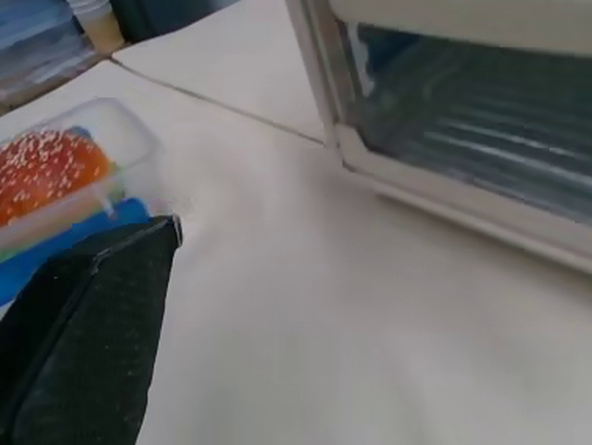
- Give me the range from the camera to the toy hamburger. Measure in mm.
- 379mm
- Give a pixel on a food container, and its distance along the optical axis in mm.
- <7, 216>, 367mm
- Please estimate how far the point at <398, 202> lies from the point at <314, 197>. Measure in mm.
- 57mm
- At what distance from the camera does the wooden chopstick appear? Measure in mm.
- No wooden chopstick in view, so I can't say.
